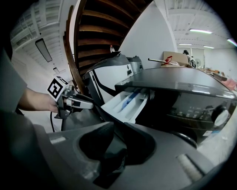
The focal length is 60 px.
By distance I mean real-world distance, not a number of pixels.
Pixel (85, 54) and pixel (144, 62) sit about one hundred fifty-two centimetres from each other.
Looking at pixel (144, 62) and pixel (121, 65), the one further back is pixel (144, 62).
In this image, the depth of pixel (95, 82) is roughly sixty-six centimetres.
